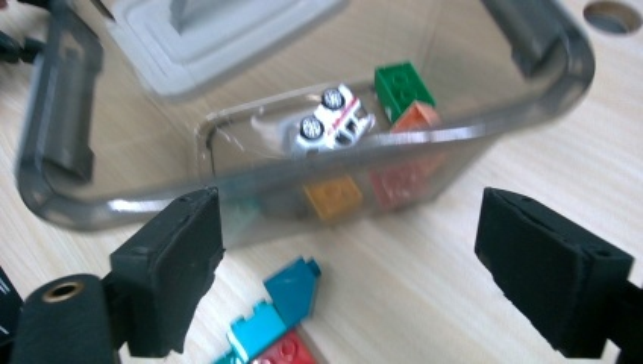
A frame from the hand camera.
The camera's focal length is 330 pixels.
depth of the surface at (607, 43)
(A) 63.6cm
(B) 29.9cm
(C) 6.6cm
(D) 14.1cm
B
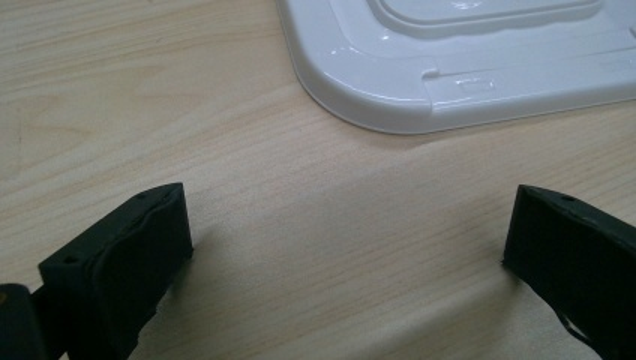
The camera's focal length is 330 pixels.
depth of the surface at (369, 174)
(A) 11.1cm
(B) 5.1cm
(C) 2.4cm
A
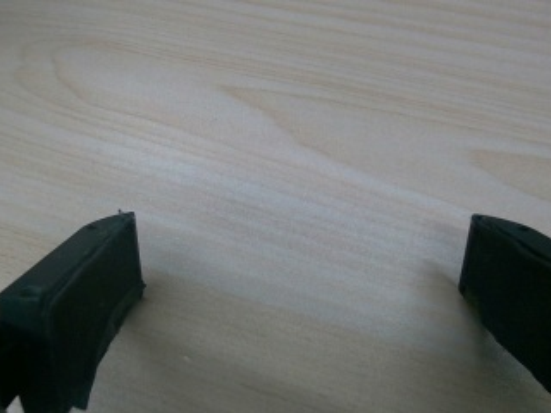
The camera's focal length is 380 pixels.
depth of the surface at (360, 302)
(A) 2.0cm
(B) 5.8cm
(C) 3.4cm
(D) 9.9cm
D
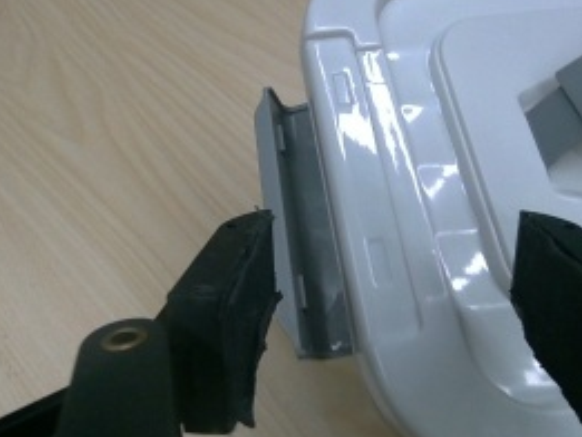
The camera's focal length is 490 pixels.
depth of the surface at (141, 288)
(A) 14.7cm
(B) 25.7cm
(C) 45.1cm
B
